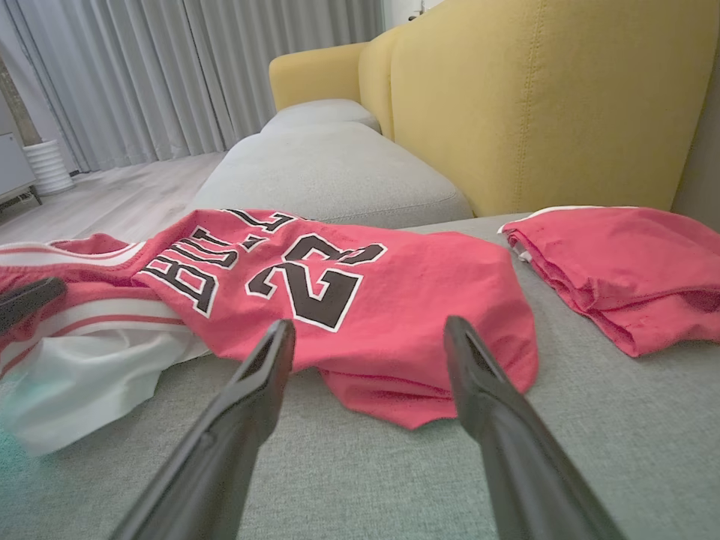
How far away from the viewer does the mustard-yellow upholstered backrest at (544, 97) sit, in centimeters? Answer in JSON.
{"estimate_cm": 53.4}

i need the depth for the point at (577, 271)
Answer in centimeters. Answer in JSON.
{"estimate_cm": 26.7}

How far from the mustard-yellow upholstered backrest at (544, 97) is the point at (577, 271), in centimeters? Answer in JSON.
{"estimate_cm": 37.6}

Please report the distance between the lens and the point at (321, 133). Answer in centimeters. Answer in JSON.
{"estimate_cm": 123.8}

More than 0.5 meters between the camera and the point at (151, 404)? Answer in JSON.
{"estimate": false}

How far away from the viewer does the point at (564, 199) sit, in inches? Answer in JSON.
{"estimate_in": 23.1}

